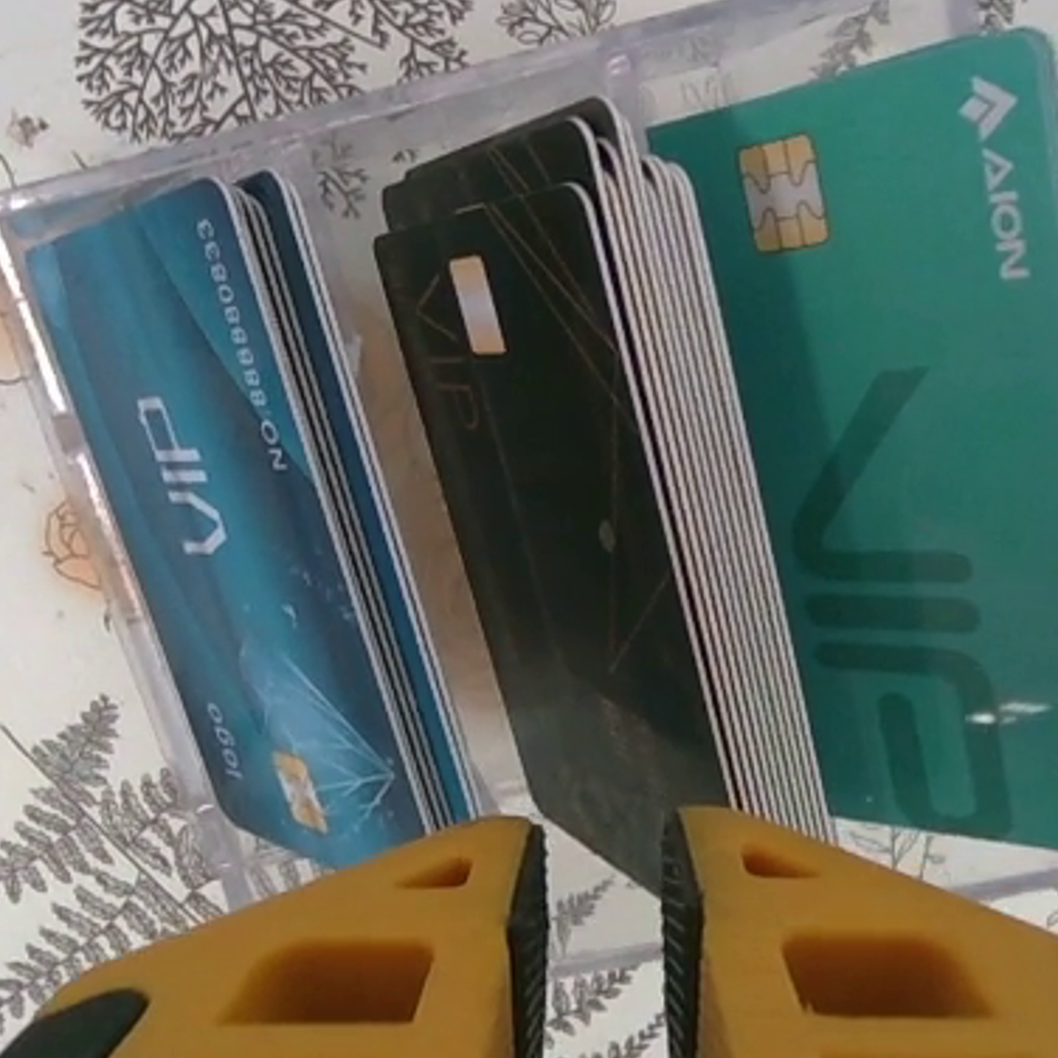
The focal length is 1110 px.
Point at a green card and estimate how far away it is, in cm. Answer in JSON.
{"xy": [887, 204], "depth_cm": 10.7}
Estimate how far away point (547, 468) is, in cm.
12.0
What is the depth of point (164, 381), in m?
0.129
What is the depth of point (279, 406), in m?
0.115
